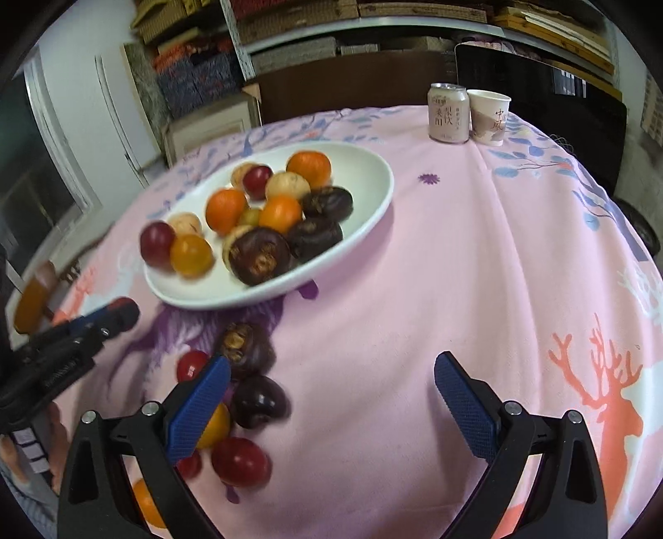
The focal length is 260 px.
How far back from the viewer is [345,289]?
180mm

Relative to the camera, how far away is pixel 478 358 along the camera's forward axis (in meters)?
0.126

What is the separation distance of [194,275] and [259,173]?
0.128 meters

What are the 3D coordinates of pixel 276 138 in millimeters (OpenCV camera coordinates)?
(-111, -285, 435)

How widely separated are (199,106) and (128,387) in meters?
1.501

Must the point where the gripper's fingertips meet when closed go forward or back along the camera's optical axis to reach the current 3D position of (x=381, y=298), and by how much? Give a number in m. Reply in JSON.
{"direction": "forward", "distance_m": 0.041}

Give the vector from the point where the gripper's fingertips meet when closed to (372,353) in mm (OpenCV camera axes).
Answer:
(22, 5, 18)

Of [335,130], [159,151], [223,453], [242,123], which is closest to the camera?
[223,453]

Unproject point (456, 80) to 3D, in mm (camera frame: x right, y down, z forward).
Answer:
(499, -825, 699)

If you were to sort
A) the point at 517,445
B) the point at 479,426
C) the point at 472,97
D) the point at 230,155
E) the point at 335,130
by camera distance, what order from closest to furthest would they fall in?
the point at 517,445, the point at 479,426, the point at 472,97, the point at 335,130, the point at 230,155

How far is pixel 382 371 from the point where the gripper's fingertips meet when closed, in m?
0.032

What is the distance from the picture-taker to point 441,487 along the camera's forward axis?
8.8 cm

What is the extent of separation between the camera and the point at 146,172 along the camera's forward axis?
106.0 centimetres

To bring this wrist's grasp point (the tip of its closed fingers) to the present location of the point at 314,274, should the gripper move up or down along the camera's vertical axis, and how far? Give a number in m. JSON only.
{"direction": "up", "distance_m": 0.042}

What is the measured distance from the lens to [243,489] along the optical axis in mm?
104

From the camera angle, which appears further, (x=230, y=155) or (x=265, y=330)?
(x=230, y=155)

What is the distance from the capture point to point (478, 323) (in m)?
0.141

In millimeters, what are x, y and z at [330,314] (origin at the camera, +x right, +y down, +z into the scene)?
(-2, 21, 169)

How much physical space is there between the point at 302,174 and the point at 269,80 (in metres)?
1.041

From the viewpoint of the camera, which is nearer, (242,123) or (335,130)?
(335,130)

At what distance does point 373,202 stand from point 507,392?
0.566 ft

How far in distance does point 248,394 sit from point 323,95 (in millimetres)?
1144

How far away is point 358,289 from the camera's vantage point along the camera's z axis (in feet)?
0.584

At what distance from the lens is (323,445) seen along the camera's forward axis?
0.384ft

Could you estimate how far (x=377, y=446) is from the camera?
0.366ft

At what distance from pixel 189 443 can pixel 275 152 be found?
1.093 feet
